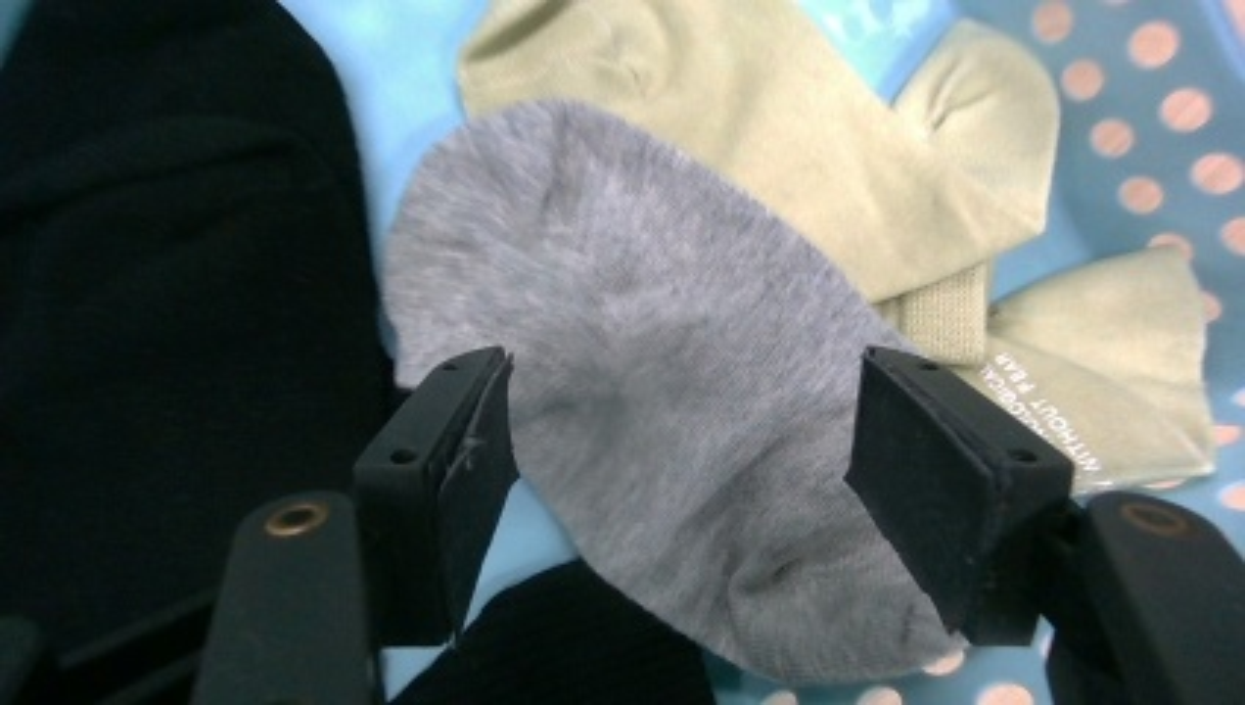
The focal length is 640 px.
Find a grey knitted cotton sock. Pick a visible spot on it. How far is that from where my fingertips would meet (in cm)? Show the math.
Where the fingertips would meet: pixel (677, 395), depth ≈ 11.4 cm
Grey knitted cotton sock: pixel (585, 257), depth ≈ 12.9 cm
Forward = object depth - fingertip depth = 12.9 - 11.4 = 1.5 cm
Right of the fingertips ≈ -1.7 cm
Down from the fingertips ≈ -2.7 cm
Straight-line distance = sqrt(forward^2 + right^2 + down^2) = sqrt(1.5^2 + (-1.7)^2 + (-2.7)^2) = 3.5 cm
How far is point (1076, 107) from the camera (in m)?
0.15
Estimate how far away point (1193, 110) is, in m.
0.13
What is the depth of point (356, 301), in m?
0.12
